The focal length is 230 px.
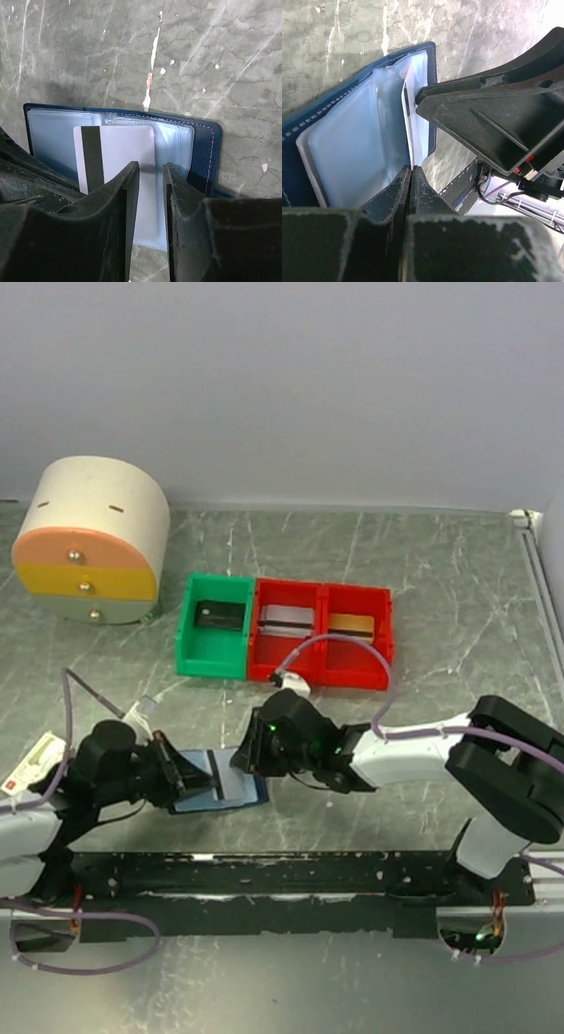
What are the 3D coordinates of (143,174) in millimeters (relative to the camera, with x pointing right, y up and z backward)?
(2, -23, -158)

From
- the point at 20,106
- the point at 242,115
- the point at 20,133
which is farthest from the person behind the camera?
the point at 20,133

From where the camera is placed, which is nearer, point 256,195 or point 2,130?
point 256,195

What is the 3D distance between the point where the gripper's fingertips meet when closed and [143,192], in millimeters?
25

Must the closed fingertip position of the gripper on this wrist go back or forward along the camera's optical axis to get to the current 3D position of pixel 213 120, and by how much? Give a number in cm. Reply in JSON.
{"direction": "back", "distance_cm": 2.1}

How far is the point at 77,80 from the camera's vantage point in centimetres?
20.2

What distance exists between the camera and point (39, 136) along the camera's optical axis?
21.3 cm

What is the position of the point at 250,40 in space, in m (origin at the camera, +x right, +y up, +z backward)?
(0.052, 0.048, -0.106)

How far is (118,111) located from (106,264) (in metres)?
0.110

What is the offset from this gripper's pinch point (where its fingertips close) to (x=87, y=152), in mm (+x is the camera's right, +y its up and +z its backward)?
(-46, 8, -15)

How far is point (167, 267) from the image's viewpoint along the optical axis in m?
0.183

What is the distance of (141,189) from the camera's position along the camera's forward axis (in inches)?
6.40

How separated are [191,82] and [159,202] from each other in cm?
8.4

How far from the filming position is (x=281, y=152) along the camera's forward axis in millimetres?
108

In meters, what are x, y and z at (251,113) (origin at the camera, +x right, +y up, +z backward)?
(0.056, 0.014, -0.113)

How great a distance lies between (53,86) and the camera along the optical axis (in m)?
0.230

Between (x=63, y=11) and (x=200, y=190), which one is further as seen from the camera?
(x=63, y=11)

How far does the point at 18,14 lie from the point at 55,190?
0.629 feet

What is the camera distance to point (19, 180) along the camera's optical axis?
0.155 metres

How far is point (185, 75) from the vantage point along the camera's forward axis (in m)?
0.133

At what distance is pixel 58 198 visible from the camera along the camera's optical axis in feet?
0.545

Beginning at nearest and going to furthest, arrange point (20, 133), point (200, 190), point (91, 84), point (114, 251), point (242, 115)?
point (114, 251) < point (242, 115) < point (200, 190) < point (91, 84) < point (20, 133)

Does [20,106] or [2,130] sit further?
[20,106]

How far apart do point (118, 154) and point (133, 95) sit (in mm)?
42

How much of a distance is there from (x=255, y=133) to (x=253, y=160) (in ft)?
0.047

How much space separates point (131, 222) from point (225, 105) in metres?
0.083

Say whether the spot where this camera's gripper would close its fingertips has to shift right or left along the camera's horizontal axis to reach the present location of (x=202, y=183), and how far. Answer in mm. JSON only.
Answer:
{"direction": "right", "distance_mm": 28}
